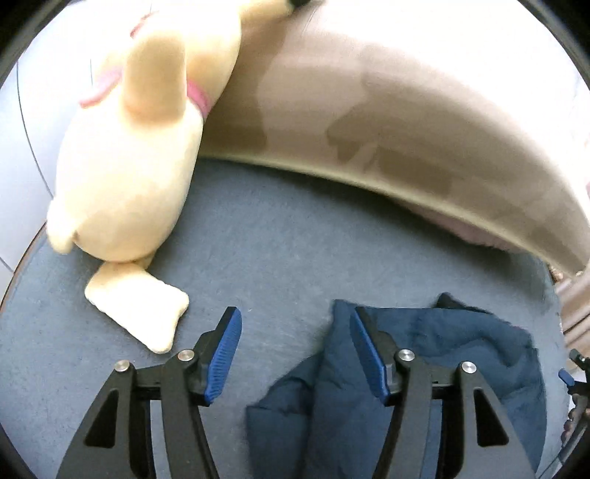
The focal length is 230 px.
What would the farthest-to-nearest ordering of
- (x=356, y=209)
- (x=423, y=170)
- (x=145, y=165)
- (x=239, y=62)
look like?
(x=356, y=209) > (x=423, y=170) > (x=239, y=62) > (x=145, y=165)

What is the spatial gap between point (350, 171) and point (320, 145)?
50 mm

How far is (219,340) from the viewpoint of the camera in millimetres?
87

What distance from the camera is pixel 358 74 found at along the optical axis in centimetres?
17.1

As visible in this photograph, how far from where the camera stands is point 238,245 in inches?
8.67

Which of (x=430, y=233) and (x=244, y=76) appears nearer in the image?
(x=244, y=76)

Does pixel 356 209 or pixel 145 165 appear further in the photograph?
pixel 356 209

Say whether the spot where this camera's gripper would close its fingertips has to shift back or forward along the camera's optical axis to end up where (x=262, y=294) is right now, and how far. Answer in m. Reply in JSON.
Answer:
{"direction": "forward", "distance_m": 0.067}

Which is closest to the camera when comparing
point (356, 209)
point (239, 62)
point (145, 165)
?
point (145, 165)

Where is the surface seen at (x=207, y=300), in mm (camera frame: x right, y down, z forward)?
(-74, 41, 181)

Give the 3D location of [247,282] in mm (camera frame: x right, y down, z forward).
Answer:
(-42, 27, 200)

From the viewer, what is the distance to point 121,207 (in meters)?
0.125

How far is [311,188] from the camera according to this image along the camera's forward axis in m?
0.298

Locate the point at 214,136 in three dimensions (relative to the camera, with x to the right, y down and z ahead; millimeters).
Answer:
(-107, -155, 262)

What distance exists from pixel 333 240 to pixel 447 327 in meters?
0.154

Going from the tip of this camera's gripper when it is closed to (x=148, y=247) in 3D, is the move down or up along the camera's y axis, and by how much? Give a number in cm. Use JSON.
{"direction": "up", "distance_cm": 3.9}

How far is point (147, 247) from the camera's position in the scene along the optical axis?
0.542 feet

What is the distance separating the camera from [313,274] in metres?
0.222

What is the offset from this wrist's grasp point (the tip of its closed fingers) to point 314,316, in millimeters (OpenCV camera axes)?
(19, 24, 70)

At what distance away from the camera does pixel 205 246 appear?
21.0 centimetres

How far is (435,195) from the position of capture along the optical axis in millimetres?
247

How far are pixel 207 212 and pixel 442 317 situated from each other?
0.865 ft

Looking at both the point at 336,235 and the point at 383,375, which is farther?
the point at 336,235

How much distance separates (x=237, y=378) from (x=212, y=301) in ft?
0.225

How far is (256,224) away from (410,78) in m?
0.232

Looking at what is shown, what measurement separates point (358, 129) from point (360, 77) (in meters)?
0.061

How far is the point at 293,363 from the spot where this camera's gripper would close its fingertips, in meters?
0.076
